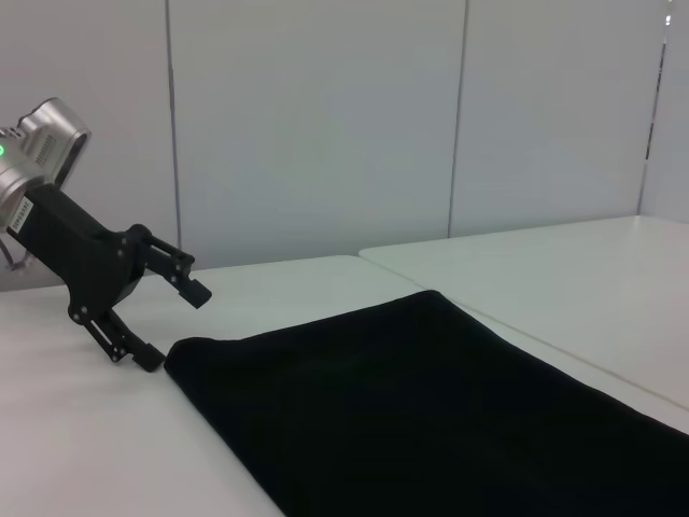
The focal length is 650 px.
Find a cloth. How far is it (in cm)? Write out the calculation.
Position in the image: (395, 408)
Edge pixels: (194, 404), (622, 404)
Apparent size = 622 - 194 = 428 px
Real size ≈ 29.7 cm
Distance = focal length * real size / apparent size = 650 * 29.7 / 428 = 45.1 cm
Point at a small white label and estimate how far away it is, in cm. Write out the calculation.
Position in the image: (23, 212)
Edge pixels: (12, 229), (29, 200)
Apparent size = sqrt((29 - 12)^2 + (229 - 200)^2) = 34 px
Real size ≈ 2.6 cm
Distance = focal length * real size / apparent size = 650 * 2.6 / 34 = 49.7 cm
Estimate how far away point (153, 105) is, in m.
0.759
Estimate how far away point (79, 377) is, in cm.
49.5
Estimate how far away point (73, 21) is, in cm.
70.0
